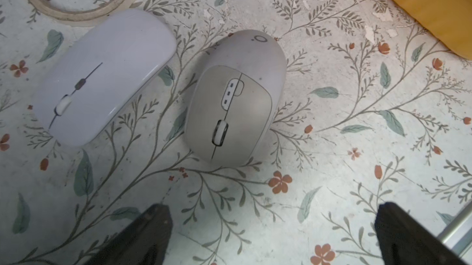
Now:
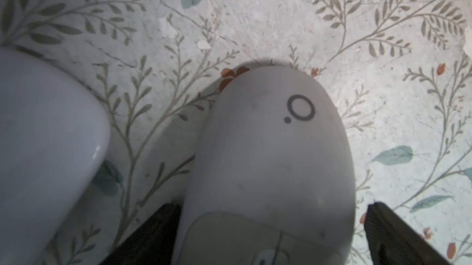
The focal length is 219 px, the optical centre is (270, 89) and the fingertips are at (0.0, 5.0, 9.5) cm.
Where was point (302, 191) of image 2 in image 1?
[253, 60]
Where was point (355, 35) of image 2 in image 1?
[298, 23]
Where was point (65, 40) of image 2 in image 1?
[165, 14]
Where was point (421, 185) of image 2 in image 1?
[346, 115]
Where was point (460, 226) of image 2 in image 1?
[382, 153]
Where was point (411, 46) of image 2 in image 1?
[331, 32]
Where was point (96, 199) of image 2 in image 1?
[160, 86]
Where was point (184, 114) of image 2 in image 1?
[208, 51]
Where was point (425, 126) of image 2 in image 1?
[345, 77]
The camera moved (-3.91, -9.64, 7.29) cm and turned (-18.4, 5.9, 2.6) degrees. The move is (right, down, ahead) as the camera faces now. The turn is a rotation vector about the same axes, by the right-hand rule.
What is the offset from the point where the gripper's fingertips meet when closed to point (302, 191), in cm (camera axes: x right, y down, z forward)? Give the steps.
Match in image 1: (253, 60)
Lens distortion: small
With the camera's turn undone = (253, 60) rotated by (18.4, -5.9, -2.6) degrees = (224, -17)
Disparity in y = -17 - 191 = -208 px
Pixels from centre = -17 - 89 = -106 px
Depth = (focal length × move down - pixels from centre × move ahead) / disparity = (219 × (-9.64) - (-106) × 7.29) / (-208) = (-2111.16 - (-772.74)) / (-208) = -1338.42 / (-208) = 6.4 cm
Right of the camera ≈ 0.9 cm
Down from the camera ≈ 2.8 cm
Offset = (right, down, depth) - fingertips = (0.9, 2.8, 6.4) - (0.0, 5.0, 9.5) = (0.9, -2.2, -3.1) cm
Would closing now pinch that exact spot? no
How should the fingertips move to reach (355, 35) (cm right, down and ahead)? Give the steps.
Match in image 1: (298, 23)
Lens distortion: small
With the camera's turn undone = (298, 23) rotated by (18.4, -5.9, -2.6) degrees = (273, -65)
Disparity in y = -65 - 35 = -100 px
Pixels from centre = -65 - 89 = -154 px
Depth = (focal length × move down - pixels from centre × move ahead) / disparity = (219 × (-9.64) - (-154) × 7.29) / (-100) = (-2111.16 - (-1122.66)) / (-100) = -988.5 / (-100) = 9.9 cm
Right of the camera ≈ 3.9 cm
Down from the camera ≈ -2.3 cm
Offset = (right, down, depth) - fingertips = (3.9, -2.3, 9.9) - (0.0, 5.0, 9.5) = (3.9, -7.3, 0.4) cm
Would closing now pinch that exact spot? no
